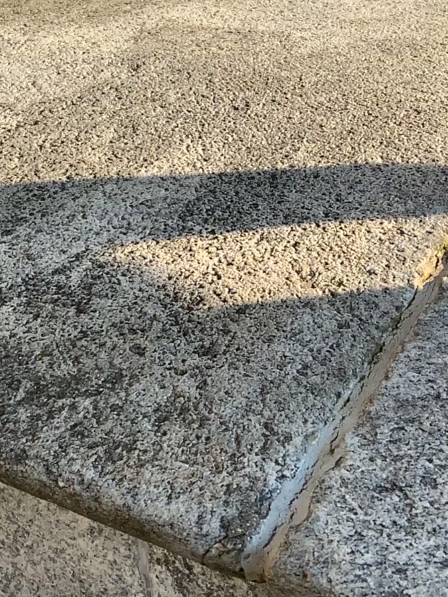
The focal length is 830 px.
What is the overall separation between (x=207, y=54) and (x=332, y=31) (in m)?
0.23

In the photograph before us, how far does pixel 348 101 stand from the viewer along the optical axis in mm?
1012

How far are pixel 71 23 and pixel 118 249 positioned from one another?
815mm

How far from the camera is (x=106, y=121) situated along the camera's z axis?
100 centimetres

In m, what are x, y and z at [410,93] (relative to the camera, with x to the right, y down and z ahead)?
(0.24, -0.26, 1.03)

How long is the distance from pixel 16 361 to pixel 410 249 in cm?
34

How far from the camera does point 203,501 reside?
1.61 ft

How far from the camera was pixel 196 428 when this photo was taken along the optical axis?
0.54 meters

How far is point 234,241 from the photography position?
739 millimetres

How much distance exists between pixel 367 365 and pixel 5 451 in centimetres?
25

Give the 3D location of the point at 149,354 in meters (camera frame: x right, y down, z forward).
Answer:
(-0.05, 0.04, 0.61)

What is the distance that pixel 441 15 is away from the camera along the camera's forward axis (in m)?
1.41

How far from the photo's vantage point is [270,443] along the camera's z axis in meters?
0.53

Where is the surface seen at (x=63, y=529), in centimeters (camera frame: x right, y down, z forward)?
(-15, 21, 77)

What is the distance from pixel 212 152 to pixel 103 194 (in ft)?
0.46

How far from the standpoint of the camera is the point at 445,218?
76 cm

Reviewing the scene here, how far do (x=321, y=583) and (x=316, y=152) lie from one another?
54 centimetres

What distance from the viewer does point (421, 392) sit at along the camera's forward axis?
56 cm
